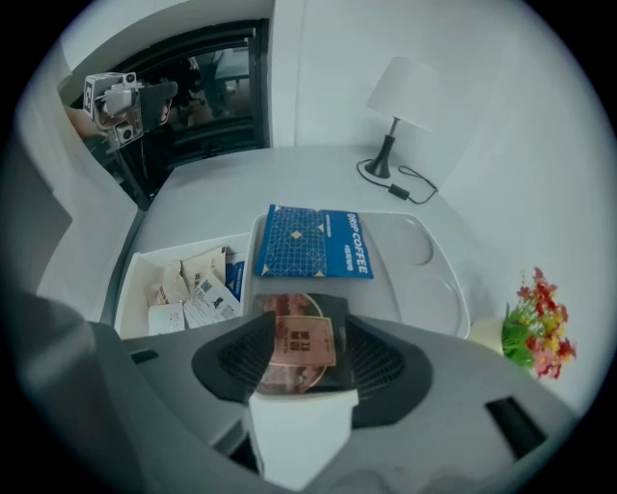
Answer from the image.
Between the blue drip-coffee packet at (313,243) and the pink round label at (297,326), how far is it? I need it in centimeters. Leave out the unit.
8.5

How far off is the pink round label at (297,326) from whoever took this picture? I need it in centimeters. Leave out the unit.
10.7

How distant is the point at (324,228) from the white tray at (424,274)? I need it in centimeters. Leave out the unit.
13.5

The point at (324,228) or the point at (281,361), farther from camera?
point at (324,228)

